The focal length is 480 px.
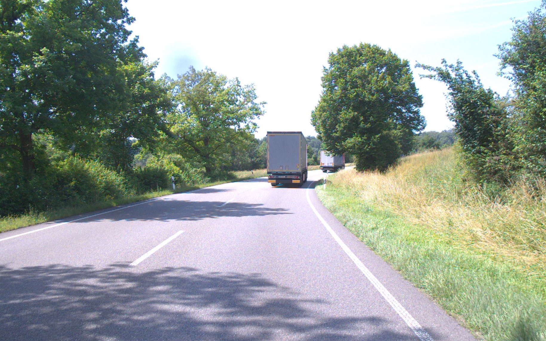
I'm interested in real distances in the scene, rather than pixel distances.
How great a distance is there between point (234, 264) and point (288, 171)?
27.1 m

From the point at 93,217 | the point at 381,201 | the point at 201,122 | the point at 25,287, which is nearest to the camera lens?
the point at 25,287

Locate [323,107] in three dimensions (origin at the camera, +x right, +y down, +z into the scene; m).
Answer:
(4.77, -5.71, 45.76)

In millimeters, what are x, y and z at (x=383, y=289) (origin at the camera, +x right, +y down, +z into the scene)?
(1420, 1459, 6240)

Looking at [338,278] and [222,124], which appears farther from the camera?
[222,124]

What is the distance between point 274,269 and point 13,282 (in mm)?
3600

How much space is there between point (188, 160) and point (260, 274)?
42198mm

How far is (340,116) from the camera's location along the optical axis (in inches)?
1726

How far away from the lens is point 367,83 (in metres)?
42.8

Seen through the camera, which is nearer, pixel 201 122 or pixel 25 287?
pixel 25 287

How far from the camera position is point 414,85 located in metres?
43.5

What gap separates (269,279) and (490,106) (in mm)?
10448

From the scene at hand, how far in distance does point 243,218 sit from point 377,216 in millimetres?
4017

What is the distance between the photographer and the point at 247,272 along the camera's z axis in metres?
7.16

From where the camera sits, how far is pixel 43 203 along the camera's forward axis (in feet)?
54.2

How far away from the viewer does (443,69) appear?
15.3 metres

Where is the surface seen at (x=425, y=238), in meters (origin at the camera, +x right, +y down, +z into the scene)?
(2.99, 1.27, 9.44)

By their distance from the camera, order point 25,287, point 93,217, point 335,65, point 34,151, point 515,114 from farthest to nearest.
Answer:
point 335,65
point 34,151
point 93,217
point 515,114
point 25,287

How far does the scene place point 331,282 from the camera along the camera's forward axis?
21.5ft

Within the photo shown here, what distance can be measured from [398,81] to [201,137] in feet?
82.2

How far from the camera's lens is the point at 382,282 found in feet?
21.6

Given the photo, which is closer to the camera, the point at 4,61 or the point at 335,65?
the point at 4,61

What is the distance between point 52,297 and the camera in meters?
5.78
